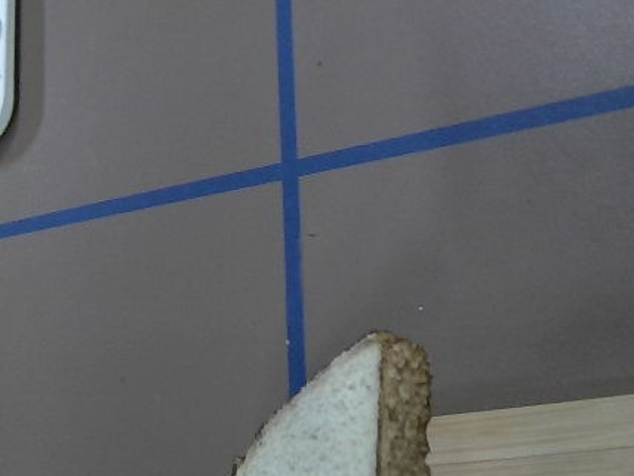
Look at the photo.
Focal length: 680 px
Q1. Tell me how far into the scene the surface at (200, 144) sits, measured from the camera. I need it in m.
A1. Around 0.430 m.

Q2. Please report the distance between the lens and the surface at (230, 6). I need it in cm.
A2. It's about 44.5 cm away.

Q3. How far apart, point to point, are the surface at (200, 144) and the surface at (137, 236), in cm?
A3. About 7.1 cm.

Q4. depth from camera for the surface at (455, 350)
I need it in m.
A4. Maybe 0.329 m.

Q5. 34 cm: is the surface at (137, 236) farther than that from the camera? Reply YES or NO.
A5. YES

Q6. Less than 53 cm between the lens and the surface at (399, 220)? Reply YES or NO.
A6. YES

